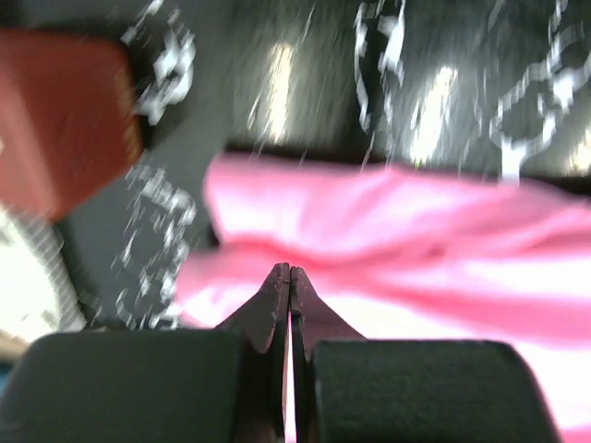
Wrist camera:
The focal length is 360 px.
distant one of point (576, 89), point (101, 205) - point (101, 205)
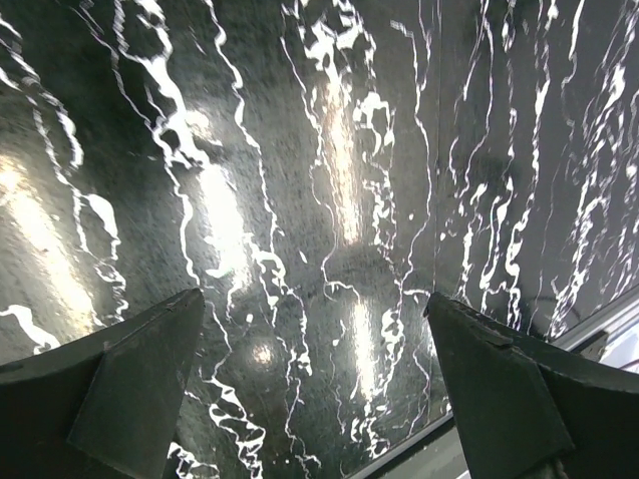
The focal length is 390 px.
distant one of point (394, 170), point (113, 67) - point (394, 170)
